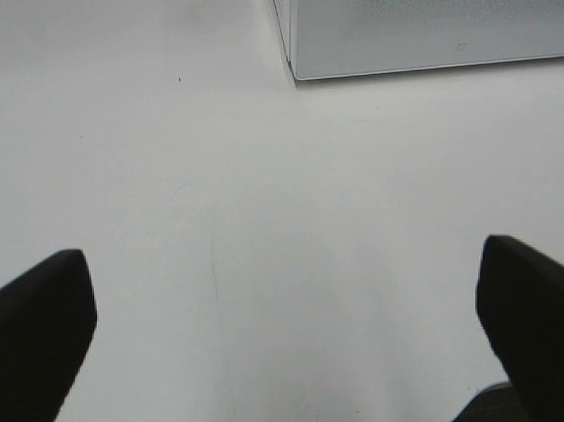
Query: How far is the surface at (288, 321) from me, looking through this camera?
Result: 0.377 m
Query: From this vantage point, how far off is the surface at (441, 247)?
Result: 0.414 m
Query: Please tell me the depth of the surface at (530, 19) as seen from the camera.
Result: 0.506 m
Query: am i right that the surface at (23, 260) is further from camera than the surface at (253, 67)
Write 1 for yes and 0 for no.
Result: 0
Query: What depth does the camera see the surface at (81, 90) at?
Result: 0.542 m
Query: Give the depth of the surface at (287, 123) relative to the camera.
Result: 0.507 m
